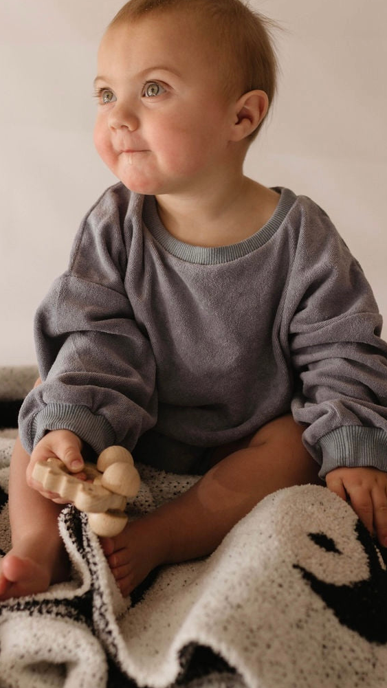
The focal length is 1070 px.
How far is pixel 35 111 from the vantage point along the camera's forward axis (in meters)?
2.01

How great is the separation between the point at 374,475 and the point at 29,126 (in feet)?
3.77

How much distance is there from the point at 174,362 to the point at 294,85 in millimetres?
908

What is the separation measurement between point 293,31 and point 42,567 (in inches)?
49.2

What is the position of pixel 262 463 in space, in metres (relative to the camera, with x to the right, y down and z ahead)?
(0.08, 0.13, 1.16)

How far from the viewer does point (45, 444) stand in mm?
1080

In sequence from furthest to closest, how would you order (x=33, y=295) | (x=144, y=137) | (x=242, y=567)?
(x=33, y=295), (x=144, y=137), (x=242, y=567)

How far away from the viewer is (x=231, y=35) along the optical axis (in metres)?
1.13

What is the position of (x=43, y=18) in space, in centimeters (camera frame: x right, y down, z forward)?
(-28, -61, 197)

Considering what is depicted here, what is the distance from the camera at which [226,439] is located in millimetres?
1238

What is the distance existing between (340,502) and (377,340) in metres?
0.21

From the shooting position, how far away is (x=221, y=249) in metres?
1.21

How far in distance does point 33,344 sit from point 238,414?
0.66 metres

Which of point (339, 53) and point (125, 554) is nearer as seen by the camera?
point (125, 554)

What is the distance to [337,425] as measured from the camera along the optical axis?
3.73 ft

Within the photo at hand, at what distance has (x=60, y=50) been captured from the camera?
197cm

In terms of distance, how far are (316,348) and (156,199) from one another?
0.86ft

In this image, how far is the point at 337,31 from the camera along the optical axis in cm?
194

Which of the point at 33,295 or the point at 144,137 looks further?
the point at 33,295

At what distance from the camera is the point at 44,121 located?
2.01 m

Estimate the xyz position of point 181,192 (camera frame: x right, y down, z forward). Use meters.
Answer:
(-0.01, -0.17, 1.19)

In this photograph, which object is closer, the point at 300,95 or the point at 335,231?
the point at 335,231

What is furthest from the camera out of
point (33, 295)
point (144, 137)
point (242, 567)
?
point (33, 295)
